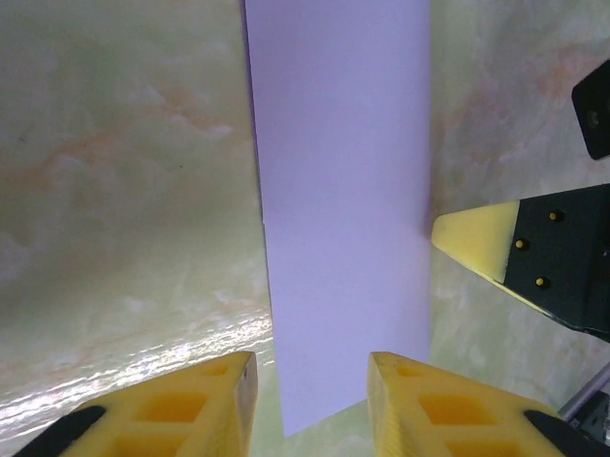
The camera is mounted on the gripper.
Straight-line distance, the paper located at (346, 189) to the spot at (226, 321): 7.7 centimeters.
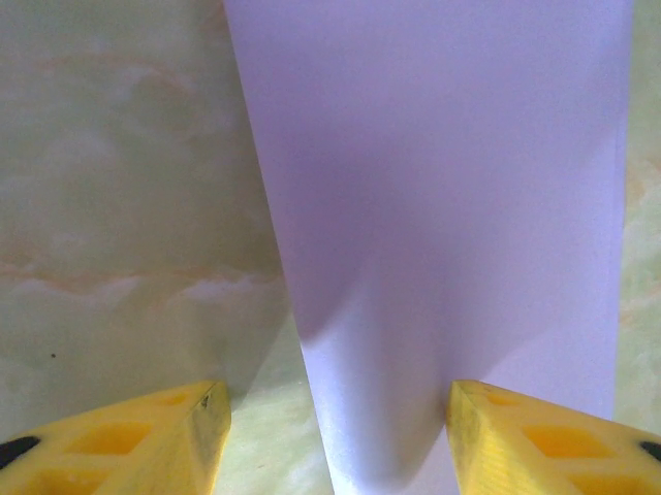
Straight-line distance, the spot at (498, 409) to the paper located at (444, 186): 4.7 centimeters.
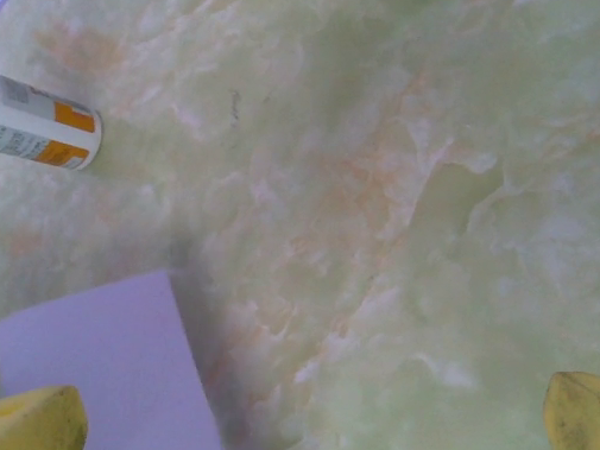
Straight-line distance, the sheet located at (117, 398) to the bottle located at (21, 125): 19.4 centimeters.
